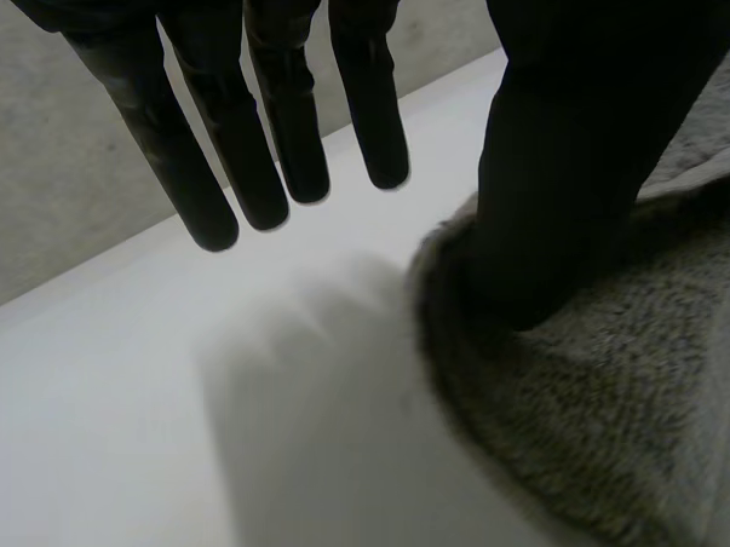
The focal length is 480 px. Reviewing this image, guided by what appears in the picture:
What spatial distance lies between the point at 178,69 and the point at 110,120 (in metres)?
0.096

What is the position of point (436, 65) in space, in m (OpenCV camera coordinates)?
(0.102, -0.298, 0.678)

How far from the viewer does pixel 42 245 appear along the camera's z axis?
534mm

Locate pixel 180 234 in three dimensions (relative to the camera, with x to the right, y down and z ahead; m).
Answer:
(-0.208, -0.045, 0.534)

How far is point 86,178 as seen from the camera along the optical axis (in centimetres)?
53.5

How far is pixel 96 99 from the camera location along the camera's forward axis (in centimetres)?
51.9

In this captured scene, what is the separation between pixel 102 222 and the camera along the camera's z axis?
553 millimetres

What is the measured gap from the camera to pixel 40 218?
0.526 m

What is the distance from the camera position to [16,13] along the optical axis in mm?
473

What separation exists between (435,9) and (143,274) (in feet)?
1.707

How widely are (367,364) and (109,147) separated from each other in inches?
16.40

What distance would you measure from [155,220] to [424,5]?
460 millimetres

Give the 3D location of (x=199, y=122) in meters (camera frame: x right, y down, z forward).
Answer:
(-0.200, -0.182, 0.568)

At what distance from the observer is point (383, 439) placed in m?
0.284

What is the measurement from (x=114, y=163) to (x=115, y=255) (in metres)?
0.107

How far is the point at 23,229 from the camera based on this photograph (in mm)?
522

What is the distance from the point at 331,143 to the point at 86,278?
0.328 meters

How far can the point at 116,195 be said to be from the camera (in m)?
0.552
